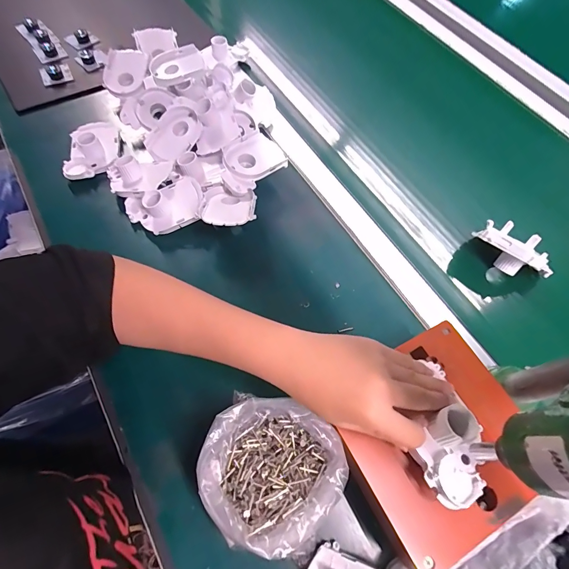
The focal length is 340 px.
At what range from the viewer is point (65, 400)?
51.9 cm

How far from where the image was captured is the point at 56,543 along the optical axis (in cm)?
19.2

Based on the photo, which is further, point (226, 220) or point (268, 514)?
point (226, 220)

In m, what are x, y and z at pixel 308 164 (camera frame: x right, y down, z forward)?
(0.047, -0.229, 0.651)

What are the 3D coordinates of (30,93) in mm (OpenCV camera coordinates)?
(-420, -316, 568)

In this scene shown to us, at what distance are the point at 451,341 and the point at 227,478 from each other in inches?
9.22

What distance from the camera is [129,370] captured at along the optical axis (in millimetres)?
318

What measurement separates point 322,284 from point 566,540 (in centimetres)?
33.7

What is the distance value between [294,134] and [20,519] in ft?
1.932

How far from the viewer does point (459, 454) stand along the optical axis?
26.7 cm

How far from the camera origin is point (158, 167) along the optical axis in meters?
0.467

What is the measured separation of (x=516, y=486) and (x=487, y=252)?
11.73 inches

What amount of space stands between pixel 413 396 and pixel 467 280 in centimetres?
29.4

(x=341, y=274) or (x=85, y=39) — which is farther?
(x=85, y=39)

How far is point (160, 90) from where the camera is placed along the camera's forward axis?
1.623 ft

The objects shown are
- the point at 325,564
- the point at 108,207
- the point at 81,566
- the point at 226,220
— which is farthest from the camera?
the point at 108,207

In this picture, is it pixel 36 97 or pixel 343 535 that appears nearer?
pixel 343 535

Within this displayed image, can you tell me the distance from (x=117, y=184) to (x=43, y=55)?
0.314 m

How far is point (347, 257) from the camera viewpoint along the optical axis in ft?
1.461

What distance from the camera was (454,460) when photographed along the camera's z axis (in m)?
0.264

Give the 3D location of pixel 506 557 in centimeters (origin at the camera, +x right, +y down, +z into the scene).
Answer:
(17.6, 21.7, 27.2)

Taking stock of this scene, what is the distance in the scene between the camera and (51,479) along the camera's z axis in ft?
0.754

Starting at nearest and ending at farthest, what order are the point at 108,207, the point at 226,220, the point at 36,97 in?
the point at 226,220 < the point at 108,207 < the point at 36,97
